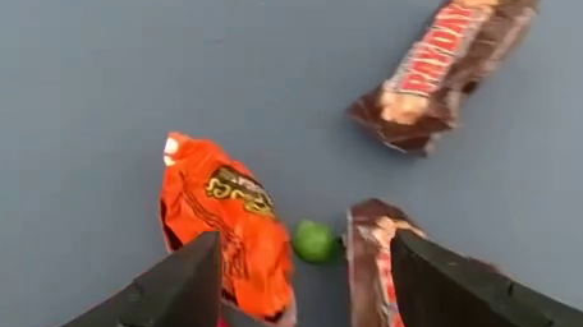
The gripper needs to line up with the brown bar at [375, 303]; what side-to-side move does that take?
Right by 2.0 centimetres.
